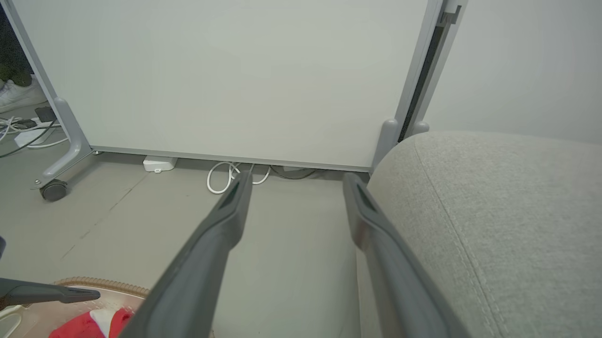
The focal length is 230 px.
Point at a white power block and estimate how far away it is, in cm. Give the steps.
Position in the image: (157, 163)
Opposite edges: (143, 163), (174, 165)
Apparent span = √((174 − 143)² + (165 − 163)²) = 31 px
Real span ≈ 9.8 cm
Distance from the camera = focal length × real span / apparent span = 230 × 9.8 / 31 = 72.7 cm
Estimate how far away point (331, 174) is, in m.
0.788
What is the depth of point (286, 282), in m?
0.490
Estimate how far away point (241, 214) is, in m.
0.087
